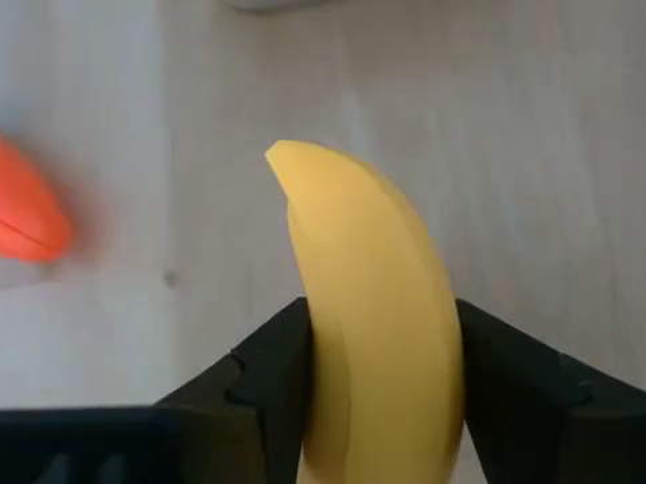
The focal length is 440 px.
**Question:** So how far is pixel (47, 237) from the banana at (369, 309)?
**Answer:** 0.120 metres.

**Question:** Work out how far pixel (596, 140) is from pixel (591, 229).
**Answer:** 0.028 metres.

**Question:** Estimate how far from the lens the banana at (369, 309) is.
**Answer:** 0.078 metres.

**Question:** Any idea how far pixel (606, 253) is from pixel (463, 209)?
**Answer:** 0.045 metres.

